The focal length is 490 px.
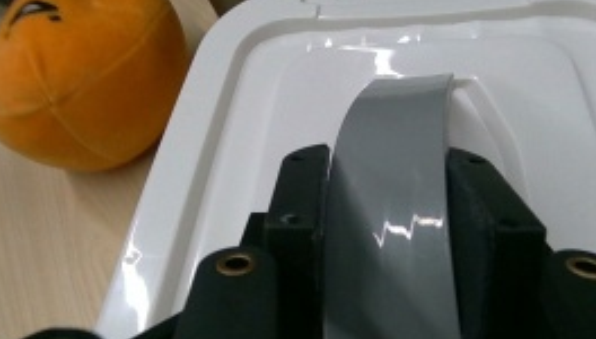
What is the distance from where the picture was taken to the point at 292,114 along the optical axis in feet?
0.587

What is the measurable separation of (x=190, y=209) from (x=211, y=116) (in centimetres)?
3.6

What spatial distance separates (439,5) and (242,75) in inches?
3.17

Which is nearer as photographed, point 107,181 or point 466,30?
point 466,30

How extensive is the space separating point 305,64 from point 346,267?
0.394ft

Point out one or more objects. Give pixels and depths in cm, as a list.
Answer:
- glossy grey strip (393, 251): 8.3 cm
- lid (579, 71): 16.0 cm

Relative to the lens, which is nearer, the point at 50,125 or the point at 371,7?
the point at 371,7

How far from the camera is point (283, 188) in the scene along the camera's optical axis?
0.085 m

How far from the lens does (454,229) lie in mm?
85

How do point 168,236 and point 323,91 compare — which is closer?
point 168,236

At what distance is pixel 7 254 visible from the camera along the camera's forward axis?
1.043ft

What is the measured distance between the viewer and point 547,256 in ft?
0.225

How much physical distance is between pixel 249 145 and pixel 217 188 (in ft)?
0.063

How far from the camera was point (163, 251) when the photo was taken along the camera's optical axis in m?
0.141

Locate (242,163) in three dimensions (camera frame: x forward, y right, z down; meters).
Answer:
(0.173, -0.019, -0.002)

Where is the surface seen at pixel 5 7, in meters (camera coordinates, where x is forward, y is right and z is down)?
(0.525, -0.304, -0.169)

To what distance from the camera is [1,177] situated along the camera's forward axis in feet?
1.196

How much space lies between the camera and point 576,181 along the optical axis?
0.133 m
